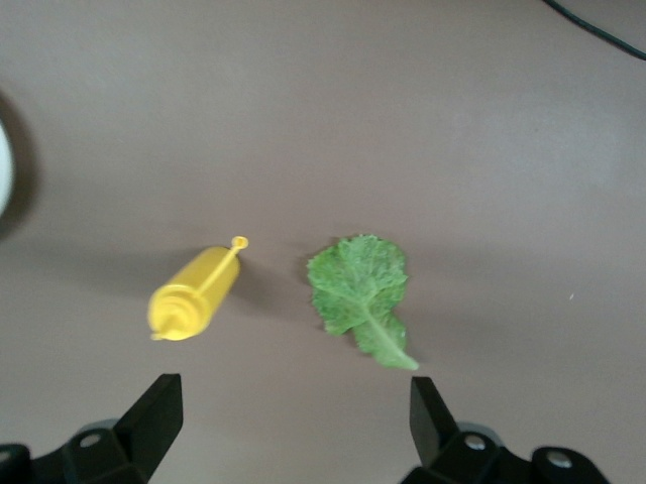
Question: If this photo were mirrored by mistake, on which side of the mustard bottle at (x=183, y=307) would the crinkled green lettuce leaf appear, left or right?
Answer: left

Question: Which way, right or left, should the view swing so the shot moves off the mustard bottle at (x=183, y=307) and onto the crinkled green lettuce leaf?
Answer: right

